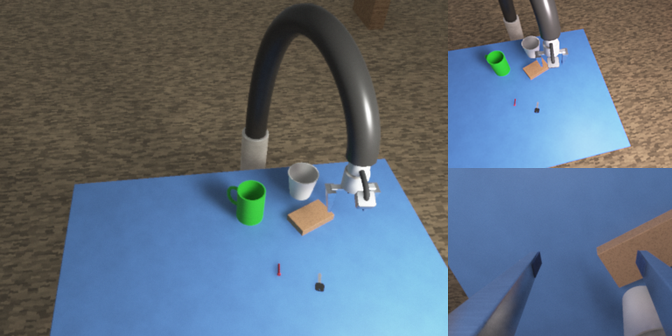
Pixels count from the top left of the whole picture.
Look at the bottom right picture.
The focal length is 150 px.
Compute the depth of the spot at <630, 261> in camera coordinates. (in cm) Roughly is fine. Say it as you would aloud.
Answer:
nineteen centimetres
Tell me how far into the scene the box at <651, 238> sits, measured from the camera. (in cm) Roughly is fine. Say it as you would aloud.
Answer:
seventeen centimetres
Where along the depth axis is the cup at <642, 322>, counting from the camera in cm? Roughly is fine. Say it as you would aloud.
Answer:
eighteen centimetres
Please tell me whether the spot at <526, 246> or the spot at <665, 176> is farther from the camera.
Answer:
the spot at <526, 246>
